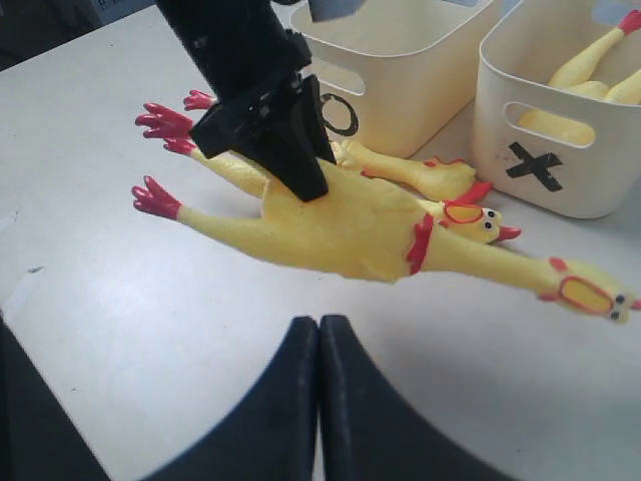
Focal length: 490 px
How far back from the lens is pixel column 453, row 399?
Somewhere near 38.8 cm.
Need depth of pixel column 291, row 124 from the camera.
Estimated at 26.1 cm.
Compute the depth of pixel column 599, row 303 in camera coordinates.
I'd say 27.6 cm.
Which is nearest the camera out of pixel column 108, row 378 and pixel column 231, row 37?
Looks like pixel column 231, row 37.
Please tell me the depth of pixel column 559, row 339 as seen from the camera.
Looks like 41.4 cm.
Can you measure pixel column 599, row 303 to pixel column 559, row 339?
approx 15.4 cm
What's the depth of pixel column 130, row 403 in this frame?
Approximately 41.3 cm.
